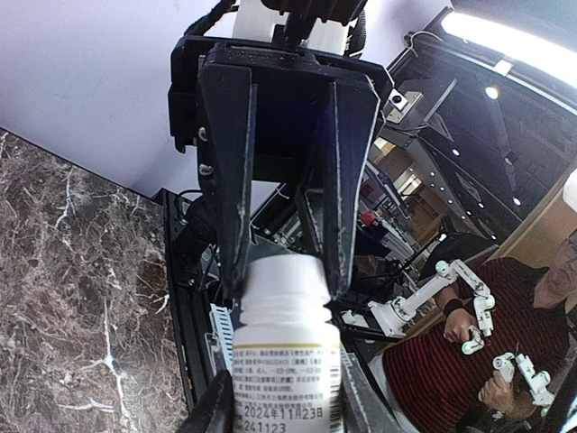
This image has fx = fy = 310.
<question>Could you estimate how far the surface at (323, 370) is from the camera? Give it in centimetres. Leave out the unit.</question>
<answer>7.6</answer>
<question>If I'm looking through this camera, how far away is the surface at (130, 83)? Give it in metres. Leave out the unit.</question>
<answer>0.566</answer>
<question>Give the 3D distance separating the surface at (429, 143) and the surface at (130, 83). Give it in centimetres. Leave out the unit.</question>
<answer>568.2</answer>
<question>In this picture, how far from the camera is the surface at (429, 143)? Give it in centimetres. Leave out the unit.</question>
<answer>521.0</answer>
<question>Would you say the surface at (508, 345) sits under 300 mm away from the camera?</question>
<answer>No</answer>
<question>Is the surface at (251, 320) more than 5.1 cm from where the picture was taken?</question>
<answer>Yes</answer>
